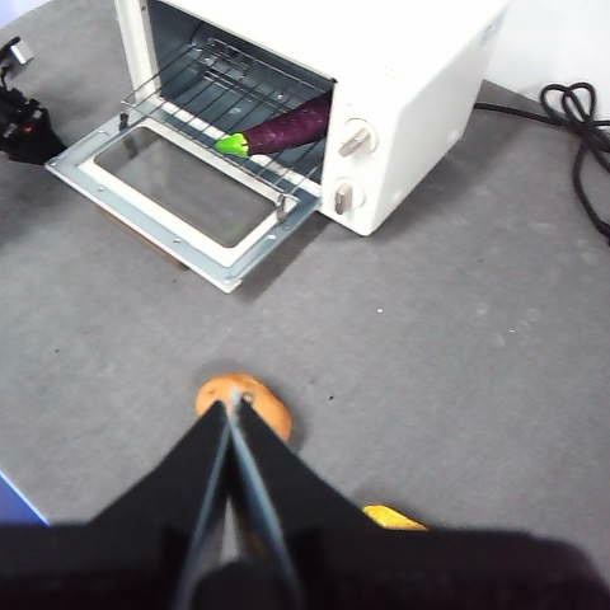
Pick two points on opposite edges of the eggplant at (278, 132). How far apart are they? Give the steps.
Physical size ≈ 3.5 cm
Edge pixels: (272, 118), (286, 149)
Size in pixels = sqrt((286 - 272)^2 + (149 - 118)^2) = 34 px
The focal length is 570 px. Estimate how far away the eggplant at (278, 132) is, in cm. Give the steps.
Depth = focal length * physical size / size in pixels = 570 * 3.5 / 34 = 58.7 cm
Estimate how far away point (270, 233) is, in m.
0.616
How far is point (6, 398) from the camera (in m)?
0.564
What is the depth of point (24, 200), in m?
0.705
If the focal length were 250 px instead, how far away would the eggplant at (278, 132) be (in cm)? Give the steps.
Depth = focal length * physical size / size in pixels = 250 * 3.5 / 34 = 25.7 cm
